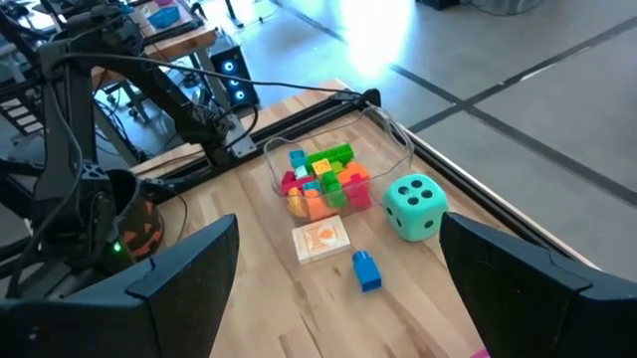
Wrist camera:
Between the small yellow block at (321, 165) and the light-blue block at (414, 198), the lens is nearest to the light-blue block.
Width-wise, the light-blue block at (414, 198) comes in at 10.2 centimeters.
